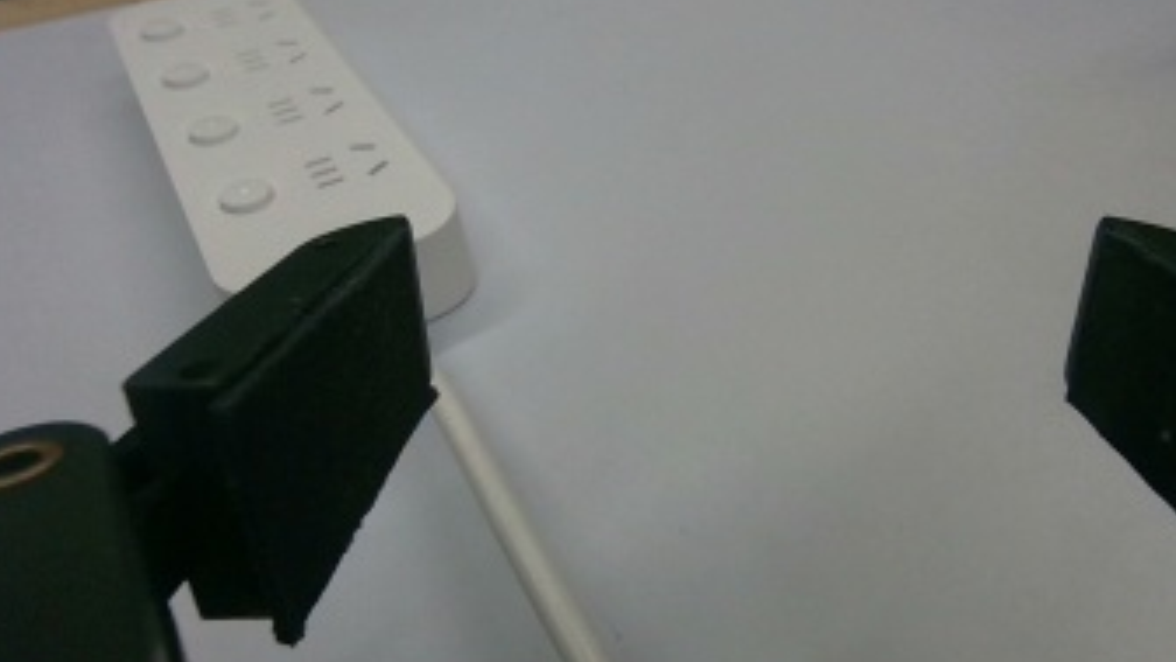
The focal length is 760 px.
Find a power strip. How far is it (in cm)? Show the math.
Pixel: (292, 162)
Edges: (184, 202), (391, 117)
Span in the image = sqrt((391 - 184)**2 + (202 - 117)**2) = 224 px
Real span ~ 6.6 cm
Depth = focal length * real span / span in the image = 760 * 6.6 / 224 = 22.4 cm
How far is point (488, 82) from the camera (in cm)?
33.8
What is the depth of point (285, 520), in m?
0.069
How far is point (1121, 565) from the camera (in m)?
0.180
